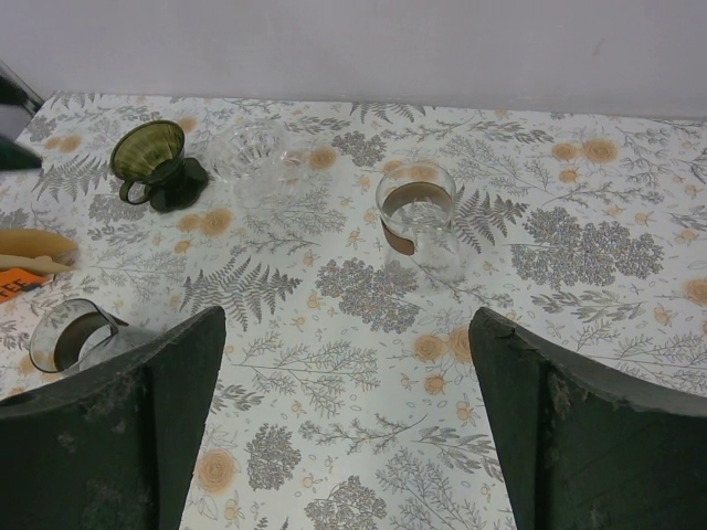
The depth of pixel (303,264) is 21.0 inches.
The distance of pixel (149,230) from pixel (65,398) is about 23.1 inches.
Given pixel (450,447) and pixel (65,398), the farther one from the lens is pixel (450,447).
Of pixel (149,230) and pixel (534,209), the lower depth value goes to pixel (534,209).
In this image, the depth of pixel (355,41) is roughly 22.6 inches.
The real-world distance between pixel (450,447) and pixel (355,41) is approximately 20.0 inches.
